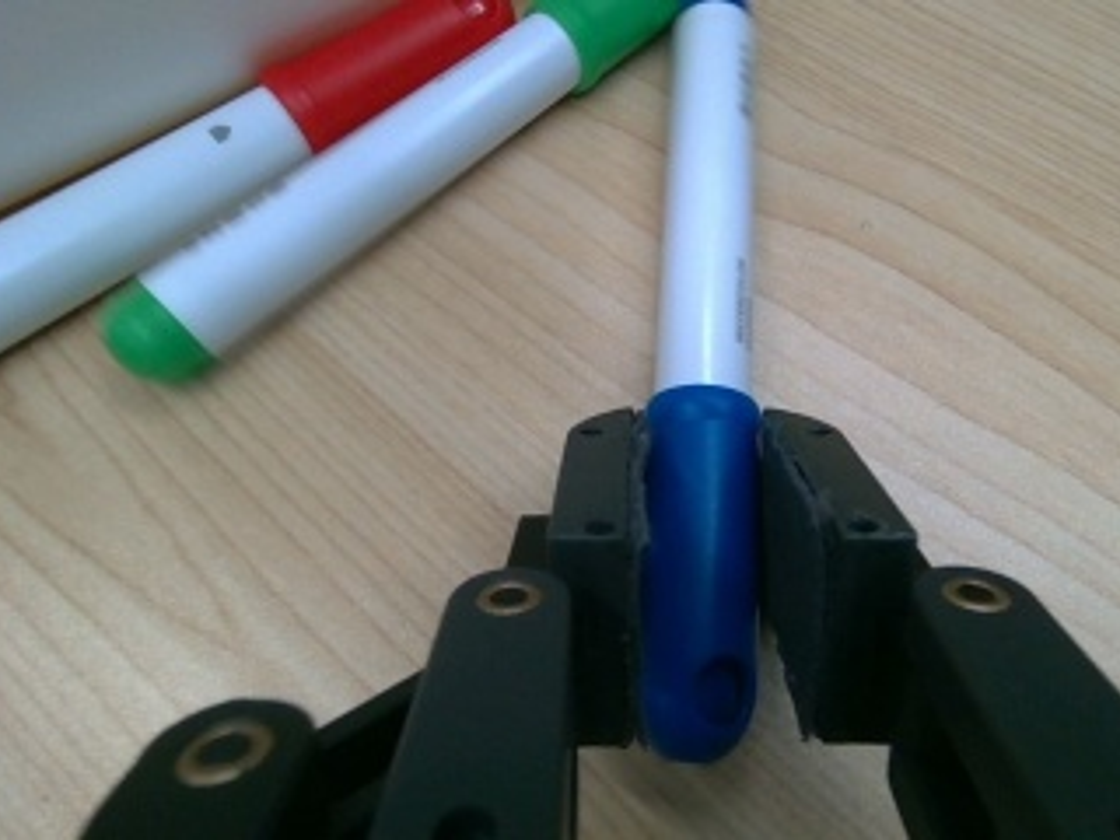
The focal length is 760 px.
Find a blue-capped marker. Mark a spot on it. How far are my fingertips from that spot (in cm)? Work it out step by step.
Where the fingertips would meet: pixel (696, 464), depth ≈ 11.2 cm
Blue-capped marker: pixel (701, 477), depth ≈ 8.7 cm
Forward = object depth - fingertip depth = 8.7 - 11.2 = -2.5 cm
Right of the fingertips ≈ -0.1 cm
Down from the fingertips ≈ 0.0 cm
Straight-line distance = √(forward² + right² + down²) = √((-2.5)² + (-0.1)² + 0.0²) = 2.5 cm
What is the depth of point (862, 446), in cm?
12.0
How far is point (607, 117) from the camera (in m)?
0.145
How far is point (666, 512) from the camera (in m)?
0.087
